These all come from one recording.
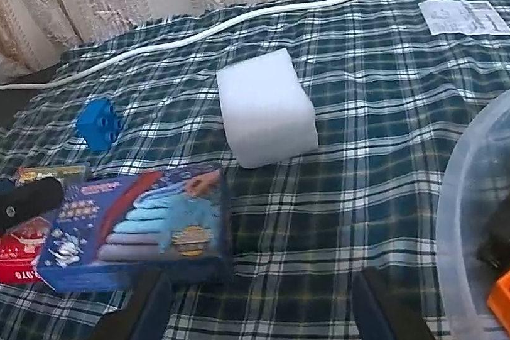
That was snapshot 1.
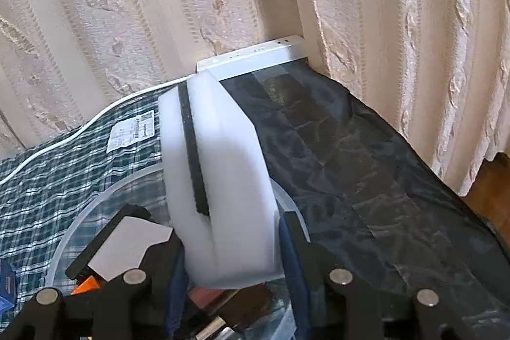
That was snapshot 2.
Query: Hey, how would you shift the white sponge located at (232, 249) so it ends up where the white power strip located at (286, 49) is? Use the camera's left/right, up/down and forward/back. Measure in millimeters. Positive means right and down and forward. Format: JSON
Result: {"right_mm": 83, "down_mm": -190, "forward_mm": 372}
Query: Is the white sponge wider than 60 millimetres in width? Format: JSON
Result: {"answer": false}
